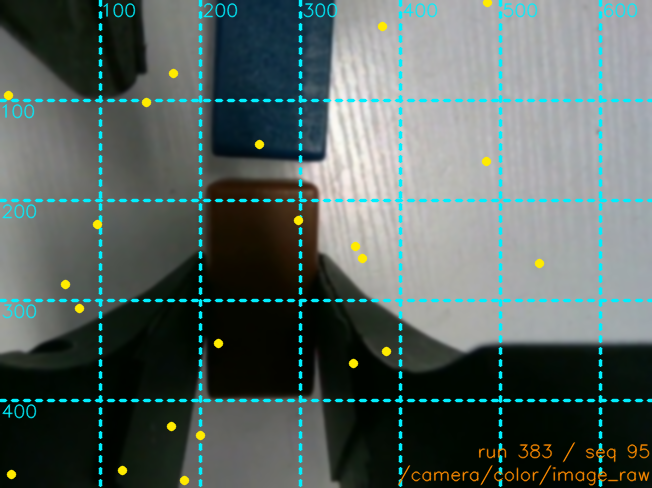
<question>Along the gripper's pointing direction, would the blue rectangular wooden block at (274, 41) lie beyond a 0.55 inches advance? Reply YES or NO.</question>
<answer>YES</answer>
